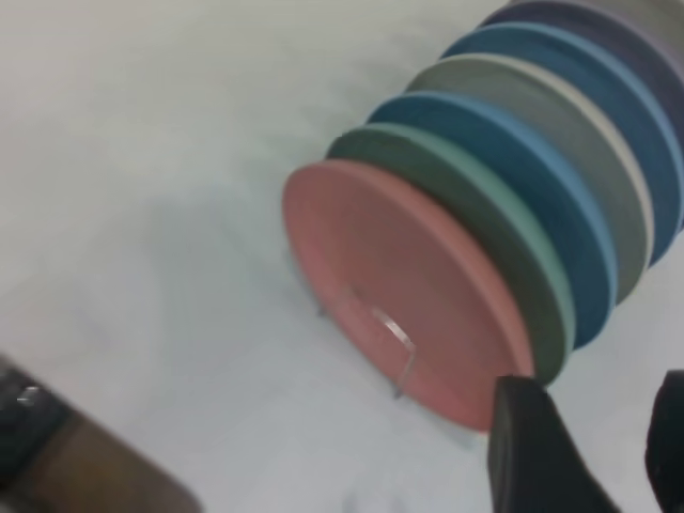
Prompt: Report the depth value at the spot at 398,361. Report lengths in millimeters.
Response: Its depth is about 450 mm.

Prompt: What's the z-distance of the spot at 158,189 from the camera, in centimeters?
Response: Approximately 51.6 cm.

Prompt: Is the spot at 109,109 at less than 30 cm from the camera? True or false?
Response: False

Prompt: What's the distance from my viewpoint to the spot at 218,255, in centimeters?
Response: 50.2 cm.

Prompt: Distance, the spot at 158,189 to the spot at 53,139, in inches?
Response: Just about 3.7 in.

